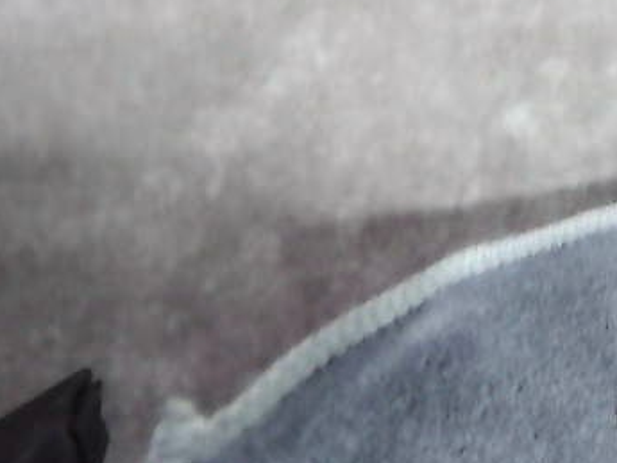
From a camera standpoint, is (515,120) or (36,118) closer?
(36,118)

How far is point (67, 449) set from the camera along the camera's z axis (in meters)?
0.114

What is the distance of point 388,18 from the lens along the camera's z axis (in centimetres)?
16.6

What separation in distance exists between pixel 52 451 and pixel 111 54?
6.5 cm

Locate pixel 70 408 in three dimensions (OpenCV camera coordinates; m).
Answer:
(-0.032, 0.024, 0.114)

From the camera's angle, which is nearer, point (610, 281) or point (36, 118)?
point (36, 118)

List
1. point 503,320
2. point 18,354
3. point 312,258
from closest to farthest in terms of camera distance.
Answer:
point 18,354, point 312,258, point 503,320

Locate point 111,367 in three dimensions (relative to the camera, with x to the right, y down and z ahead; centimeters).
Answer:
(-3.2, 2.2, 13.6)

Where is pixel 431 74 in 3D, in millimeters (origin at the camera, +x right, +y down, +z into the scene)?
(26, -34, 171)

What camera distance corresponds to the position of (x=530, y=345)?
0.182 m

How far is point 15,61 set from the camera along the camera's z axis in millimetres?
130

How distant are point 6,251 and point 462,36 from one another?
0.104 metres

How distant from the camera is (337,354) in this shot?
0.509 ft

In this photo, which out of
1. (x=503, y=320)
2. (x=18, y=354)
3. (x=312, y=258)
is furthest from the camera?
(x=503, y=320)

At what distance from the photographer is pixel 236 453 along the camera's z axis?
0.475ft

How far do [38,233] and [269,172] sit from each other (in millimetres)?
42

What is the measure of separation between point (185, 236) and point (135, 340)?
0.063 ft

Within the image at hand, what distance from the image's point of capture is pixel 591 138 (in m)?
0.195

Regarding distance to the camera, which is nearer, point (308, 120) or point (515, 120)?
point (308, 120)

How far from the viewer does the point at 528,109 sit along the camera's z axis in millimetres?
185

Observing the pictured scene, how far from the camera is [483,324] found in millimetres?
175

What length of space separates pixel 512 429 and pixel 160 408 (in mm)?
81

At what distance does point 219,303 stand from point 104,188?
28mm
